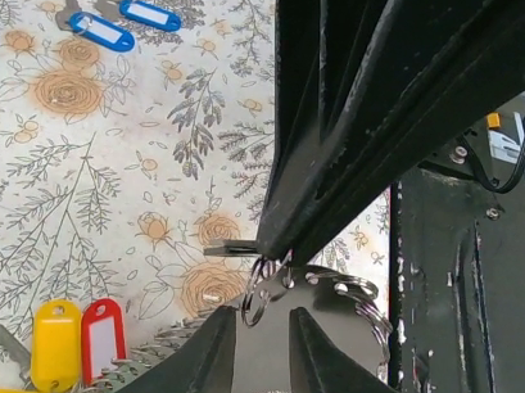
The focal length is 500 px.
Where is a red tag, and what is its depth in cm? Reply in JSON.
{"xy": [104, 340], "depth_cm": 24.8}
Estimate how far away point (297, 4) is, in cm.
13.4
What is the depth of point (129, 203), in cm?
29.7
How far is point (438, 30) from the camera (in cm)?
9.1
